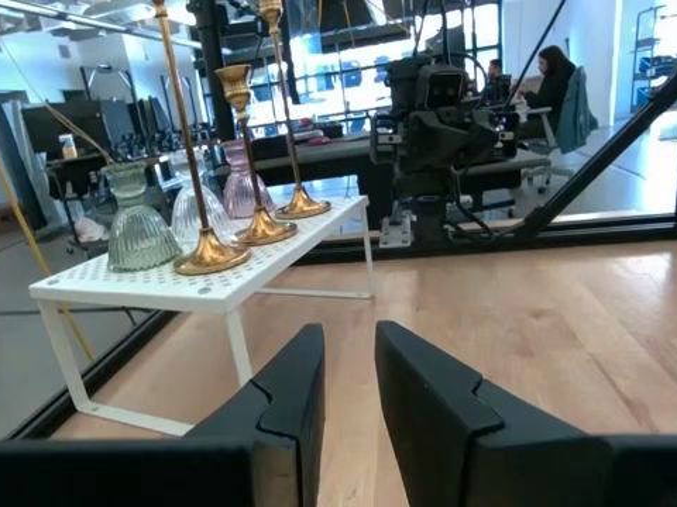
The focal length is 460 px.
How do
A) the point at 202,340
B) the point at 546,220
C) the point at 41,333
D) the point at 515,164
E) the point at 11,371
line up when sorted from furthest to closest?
the point at 41,333 > the point at 11,371 > the point at 515,164 > the point at 546,220 > the point at 202,340

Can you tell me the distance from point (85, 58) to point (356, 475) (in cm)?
555.5

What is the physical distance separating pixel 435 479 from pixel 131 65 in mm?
5557

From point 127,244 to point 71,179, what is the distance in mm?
4621

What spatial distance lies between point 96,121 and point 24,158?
141.4 centimetres

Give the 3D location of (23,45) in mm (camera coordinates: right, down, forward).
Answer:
(-3206, -2119, 4376)

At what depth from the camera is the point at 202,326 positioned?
58.7 centimetres

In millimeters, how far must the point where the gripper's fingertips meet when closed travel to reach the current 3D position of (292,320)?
475

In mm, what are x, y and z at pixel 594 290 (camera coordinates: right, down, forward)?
(297, 44, 554)

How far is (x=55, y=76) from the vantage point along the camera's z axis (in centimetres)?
456.2

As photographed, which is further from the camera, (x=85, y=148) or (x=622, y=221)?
(x=85, y=148)

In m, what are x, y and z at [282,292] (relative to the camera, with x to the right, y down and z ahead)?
(-0.083, 0.057, 0.666)

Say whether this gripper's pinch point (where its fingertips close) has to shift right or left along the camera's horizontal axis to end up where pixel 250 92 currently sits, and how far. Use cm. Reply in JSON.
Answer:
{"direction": "left", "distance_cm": 8.3}

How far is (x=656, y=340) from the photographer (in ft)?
1.456

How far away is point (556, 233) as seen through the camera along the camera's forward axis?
71.4cm

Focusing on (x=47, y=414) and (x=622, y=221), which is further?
(x=622, y=221)

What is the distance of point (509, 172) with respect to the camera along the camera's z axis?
1087 millimetres

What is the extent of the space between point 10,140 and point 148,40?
1.879 metres

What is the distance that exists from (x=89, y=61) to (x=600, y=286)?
545.0cm

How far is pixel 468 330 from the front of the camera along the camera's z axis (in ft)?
1.638

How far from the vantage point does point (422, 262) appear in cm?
71.8

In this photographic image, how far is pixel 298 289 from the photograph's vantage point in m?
0.663

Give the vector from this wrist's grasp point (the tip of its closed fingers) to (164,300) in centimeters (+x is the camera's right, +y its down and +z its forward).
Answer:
(-12.7, 1.4, 21.1)

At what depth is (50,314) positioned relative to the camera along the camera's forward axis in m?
0.384

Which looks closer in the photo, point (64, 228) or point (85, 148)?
point (85, 148)

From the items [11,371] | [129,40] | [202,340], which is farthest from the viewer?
[129,40]

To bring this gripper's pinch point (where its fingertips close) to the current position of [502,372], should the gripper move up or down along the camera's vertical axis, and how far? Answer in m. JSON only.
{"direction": "down", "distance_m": 0.087}
